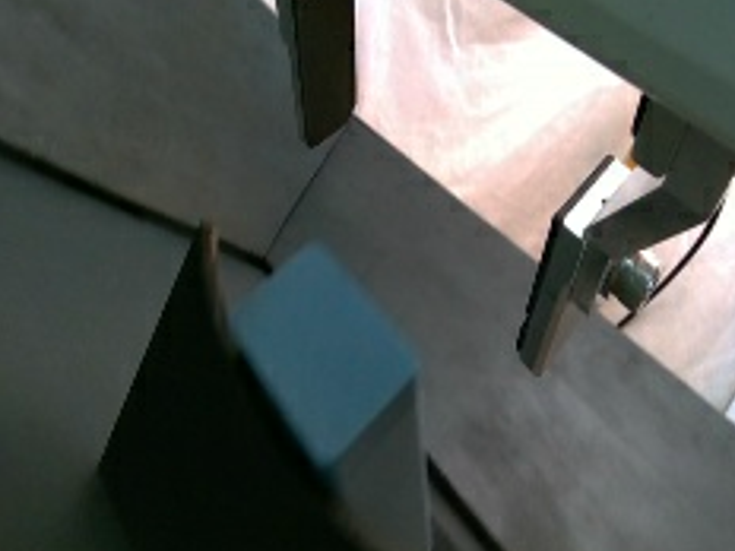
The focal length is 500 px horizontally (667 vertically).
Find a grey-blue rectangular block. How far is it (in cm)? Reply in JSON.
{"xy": [340, 378], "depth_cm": 12.9}
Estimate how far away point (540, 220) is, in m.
0.581
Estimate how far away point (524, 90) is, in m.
0.631
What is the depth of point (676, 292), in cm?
49.9
